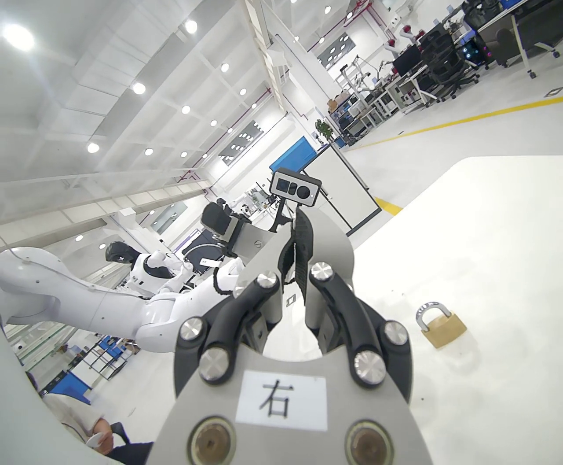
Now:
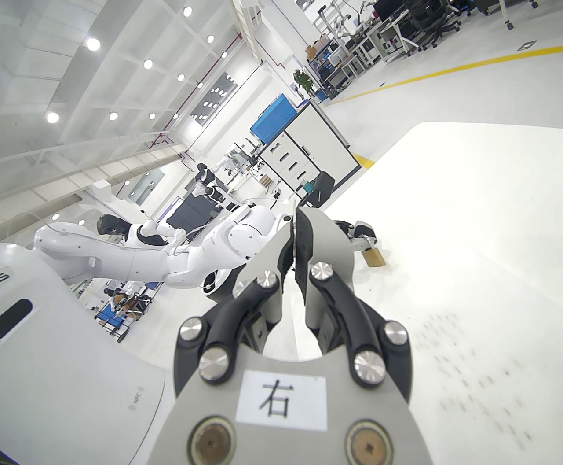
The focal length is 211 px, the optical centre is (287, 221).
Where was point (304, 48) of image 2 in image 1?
[326, 101]
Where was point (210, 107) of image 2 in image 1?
[237, 150]
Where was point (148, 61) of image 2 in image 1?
[186, 107]
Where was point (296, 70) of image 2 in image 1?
[318, 120]
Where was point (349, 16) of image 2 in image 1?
[368, 74]
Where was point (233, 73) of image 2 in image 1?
[260, 122]
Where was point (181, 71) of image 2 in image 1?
[214, 117]
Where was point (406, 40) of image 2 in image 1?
[424, 93]
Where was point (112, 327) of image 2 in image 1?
[110, 358]
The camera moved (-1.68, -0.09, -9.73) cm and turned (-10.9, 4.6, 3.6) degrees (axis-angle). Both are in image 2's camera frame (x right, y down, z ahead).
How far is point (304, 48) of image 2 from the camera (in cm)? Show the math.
Match in image 1: (326, 101)
Lens distortion: too large to triangulate
Depth ≈ 494.9 cm
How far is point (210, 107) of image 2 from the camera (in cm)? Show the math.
Match in image 1: (237, 150)
Lens distortion: small
With the camera's turn undone = (237, 150) rotated by (10.9, -4.6, -3.6) degrees = (207, 104)
Parallax in x = 207 − 210 = -3 px, too small to triangulate
Depth ≈ 576.5 cm
